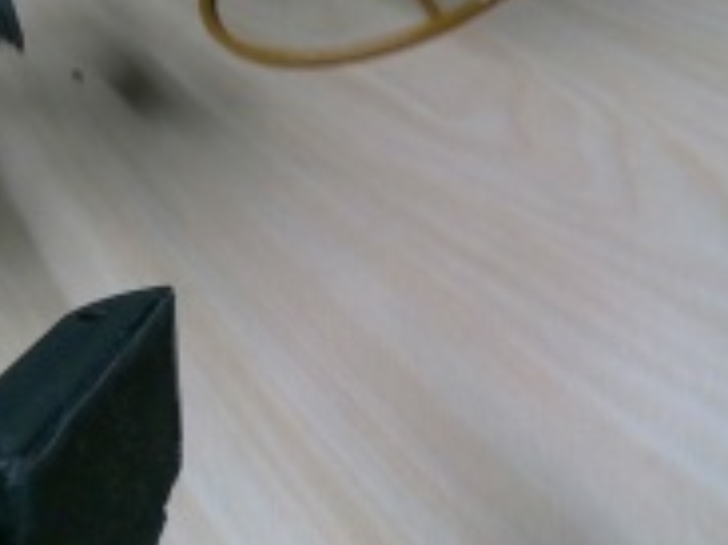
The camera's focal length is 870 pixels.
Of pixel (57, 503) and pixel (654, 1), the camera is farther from pixel (654, 1).
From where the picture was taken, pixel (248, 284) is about 9.8 inches away.
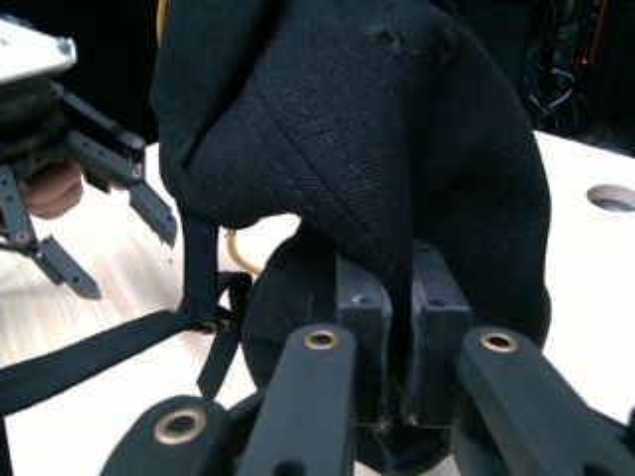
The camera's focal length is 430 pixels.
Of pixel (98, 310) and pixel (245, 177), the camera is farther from pixel (98, 310).
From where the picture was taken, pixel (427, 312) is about 2.9 inches away.
